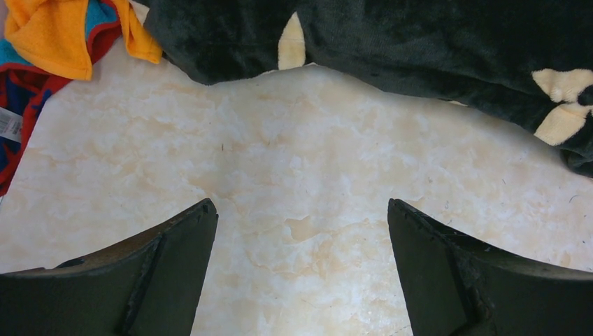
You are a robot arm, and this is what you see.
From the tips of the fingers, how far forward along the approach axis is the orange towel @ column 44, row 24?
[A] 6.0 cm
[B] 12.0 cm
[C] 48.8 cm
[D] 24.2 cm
D
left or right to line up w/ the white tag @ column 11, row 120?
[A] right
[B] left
B
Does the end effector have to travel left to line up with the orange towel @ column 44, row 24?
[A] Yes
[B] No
A
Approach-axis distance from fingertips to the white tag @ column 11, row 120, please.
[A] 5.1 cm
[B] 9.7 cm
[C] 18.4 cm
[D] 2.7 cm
C
